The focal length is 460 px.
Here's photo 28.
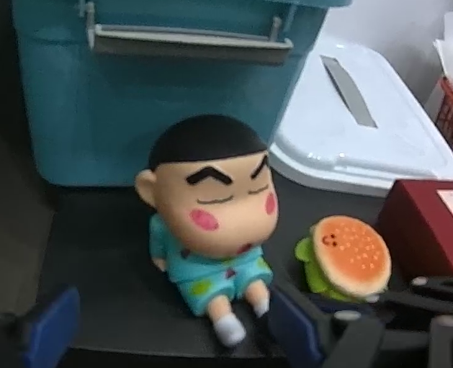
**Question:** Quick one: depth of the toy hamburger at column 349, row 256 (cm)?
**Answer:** Approximately 25.3 centimetres.

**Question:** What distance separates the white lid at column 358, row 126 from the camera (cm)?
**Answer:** Approximately 39.0 centimetres.

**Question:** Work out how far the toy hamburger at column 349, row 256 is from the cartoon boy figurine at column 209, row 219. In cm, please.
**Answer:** Approximately 9.4 centimetres.

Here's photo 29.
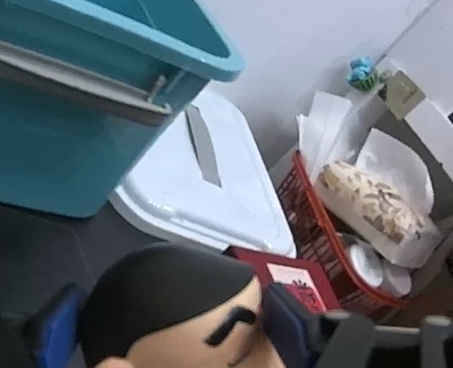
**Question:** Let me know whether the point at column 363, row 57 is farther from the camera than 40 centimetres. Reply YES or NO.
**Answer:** YES.

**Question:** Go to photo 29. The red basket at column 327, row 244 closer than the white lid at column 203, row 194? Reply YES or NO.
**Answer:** NO.

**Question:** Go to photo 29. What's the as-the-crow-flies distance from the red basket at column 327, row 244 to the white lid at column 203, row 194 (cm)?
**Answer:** Approximately 15.1 centimetres.

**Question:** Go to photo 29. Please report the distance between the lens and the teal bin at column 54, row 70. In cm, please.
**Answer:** Approximately 17.3 centimetres.

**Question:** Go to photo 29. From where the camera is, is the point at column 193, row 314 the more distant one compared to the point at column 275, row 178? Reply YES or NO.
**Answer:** NO.

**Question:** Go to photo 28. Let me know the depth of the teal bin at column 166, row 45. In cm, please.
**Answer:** Approximately 18.5 centimetres.

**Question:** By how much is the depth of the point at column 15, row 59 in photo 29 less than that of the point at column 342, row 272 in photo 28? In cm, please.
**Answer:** 8.5 centimetres.

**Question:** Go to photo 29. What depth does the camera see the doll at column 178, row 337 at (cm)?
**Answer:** Approximately 11.0 centimetres.

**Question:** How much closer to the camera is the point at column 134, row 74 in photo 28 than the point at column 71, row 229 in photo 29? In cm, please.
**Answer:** 6.6 centimetres.

